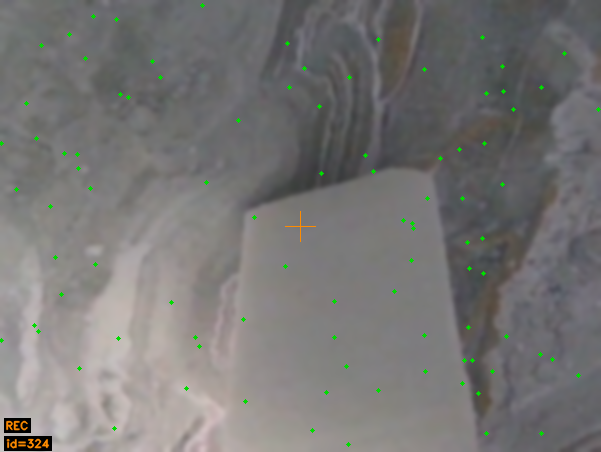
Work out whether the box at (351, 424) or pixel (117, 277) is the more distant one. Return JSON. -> {"result": "pixel (117, 277)"}
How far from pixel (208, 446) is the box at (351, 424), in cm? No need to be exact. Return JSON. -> {"result_cm": 8}
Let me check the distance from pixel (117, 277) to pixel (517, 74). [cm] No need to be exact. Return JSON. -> {"result_cm": 7}
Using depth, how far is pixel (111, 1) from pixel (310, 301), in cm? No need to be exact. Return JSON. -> {"result_cm": 5}
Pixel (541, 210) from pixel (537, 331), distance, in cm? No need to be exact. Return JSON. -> {"result_cm": 3}
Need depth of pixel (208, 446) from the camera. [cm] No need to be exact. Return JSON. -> {"result_cm": 17}
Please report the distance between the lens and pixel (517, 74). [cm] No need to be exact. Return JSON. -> {"result_cm": 14}
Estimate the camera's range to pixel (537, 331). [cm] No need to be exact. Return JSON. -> {"result_cm": 17}
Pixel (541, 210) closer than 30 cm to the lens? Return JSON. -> {"result": true}
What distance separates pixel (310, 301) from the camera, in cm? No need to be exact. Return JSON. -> {"result_cm": 11}
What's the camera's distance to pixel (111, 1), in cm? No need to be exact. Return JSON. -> {"result_cm": 12}
